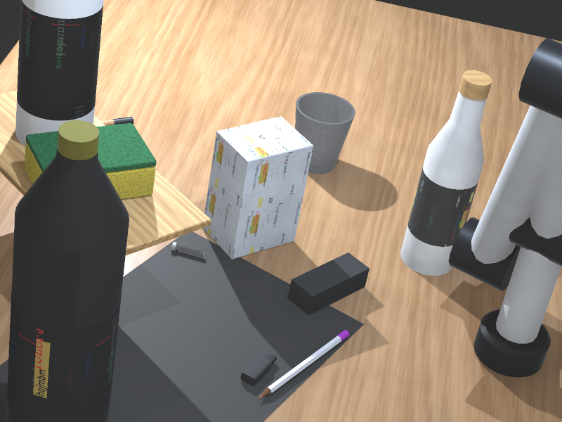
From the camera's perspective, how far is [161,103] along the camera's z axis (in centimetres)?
160.4

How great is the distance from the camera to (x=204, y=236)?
4.584 feet

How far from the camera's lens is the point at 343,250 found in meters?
1.416

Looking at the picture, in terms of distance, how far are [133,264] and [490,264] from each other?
14.37 inches

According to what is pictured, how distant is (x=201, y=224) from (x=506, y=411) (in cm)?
34.4

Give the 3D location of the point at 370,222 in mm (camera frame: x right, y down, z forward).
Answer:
(102, 13, 1466)

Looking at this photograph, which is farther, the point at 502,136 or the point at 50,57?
the point at 502,136

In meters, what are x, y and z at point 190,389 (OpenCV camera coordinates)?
(-0.085, 0.166, 1.203)

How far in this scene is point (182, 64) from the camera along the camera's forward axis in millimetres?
1690

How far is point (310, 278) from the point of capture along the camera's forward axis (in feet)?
4.343

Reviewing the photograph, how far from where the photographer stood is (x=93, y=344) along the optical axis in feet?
3.401

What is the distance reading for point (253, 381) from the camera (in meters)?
1.216

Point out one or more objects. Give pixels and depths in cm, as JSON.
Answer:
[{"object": "block", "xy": [328, 283], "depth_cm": 132.2}, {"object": "cup", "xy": [324, 127], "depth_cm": 148.1}]

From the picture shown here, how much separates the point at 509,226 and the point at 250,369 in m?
0.278

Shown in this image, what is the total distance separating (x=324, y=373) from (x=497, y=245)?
0.678 feet

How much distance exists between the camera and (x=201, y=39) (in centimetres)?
175.4

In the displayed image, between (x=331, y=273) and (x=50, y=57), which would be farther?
(x=331, y=273)

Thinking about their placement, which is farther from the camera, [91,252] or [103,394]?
[103,394]
